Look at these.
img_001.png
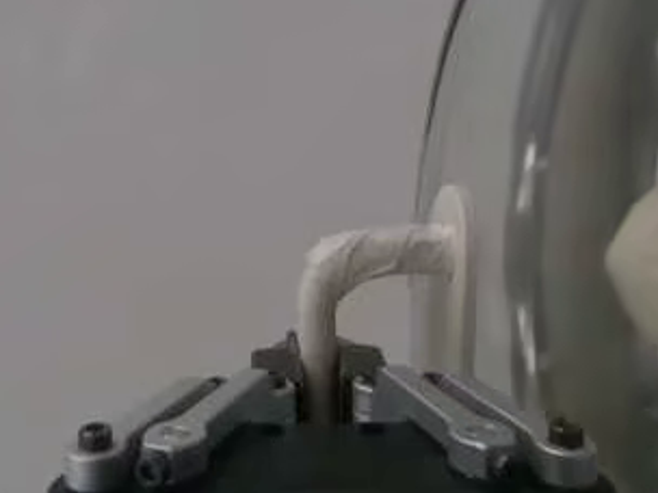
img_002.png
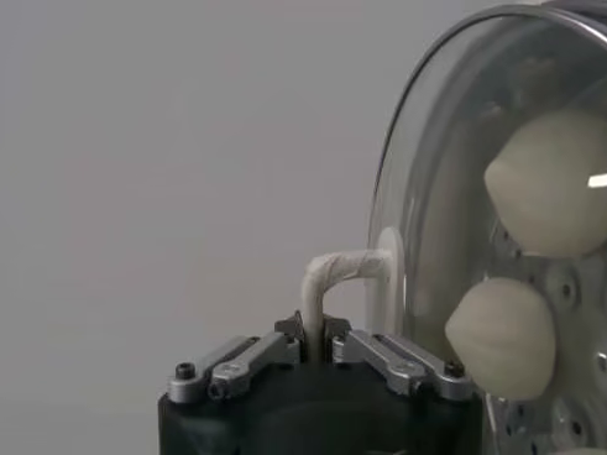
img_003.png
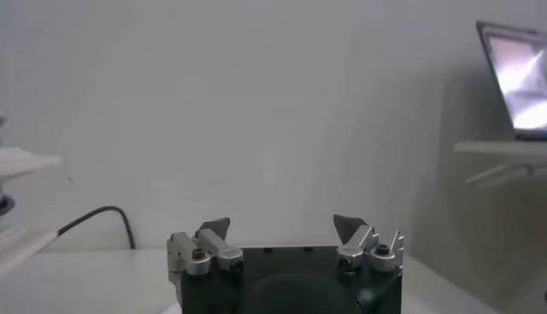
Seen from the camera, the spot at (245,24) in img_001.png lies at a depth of fifty-three centimetres.
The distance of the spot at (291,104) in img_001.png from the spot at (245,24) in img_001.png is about seven centimetres.
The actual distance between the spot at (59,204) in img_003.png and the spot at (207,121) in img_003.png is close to thirty centimetres.
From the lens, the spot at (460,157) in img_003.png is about sixty-three centimetres away.
